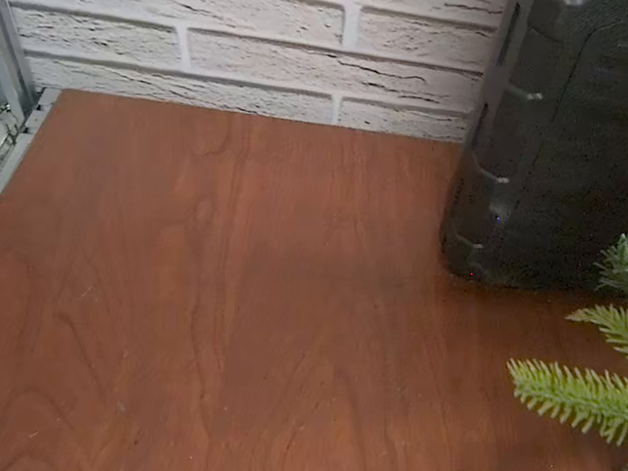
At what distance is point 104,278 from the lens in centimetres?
47.2

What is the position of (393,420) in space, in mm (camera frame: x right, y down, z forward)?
(57, 117, 405)

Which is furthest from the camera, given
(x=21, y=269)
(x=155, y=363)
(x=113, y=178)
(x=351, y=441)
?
(x=113, y=178)

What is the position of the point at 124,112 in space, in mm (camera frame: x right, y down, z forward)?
(-161, -105, 575)

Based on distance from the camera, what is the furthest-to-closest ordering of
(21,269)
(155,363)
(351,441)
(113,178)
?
(113,178)
(21,269)
(155,363)
(351,441)

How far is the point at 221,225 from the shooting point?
1.644ft

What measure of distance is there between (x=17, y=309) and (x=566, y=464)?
1.266ft

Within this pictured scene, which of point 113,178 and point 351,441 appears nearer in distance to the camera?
point 351,441

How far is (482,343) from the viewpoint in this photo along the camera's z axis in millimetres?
439

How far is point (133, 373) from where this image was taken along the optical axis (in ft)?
1.402

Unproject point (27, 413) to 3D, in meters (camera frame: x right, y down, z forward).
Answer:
(-0.165, 0.099, 0.413)

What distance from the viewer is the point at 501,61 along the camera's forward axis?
0.334m

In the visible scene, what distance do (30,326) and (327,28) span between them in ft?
1.013

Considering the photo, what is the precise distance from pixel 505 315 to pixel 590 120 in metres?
0.182

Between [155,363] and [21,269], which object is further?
[21,269]

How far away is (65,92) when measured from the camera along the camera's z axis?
58.5cm

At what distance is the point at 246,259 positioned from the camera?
48.3cm

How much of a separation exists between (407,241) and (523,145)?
16.9 cm

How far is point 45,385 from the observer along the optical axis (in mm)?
424

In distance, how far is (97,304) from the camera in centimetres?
45.8

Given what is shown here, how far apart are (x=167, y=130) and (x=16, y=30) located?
144 mm

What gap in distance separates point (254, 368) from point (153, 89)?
0.957 feet
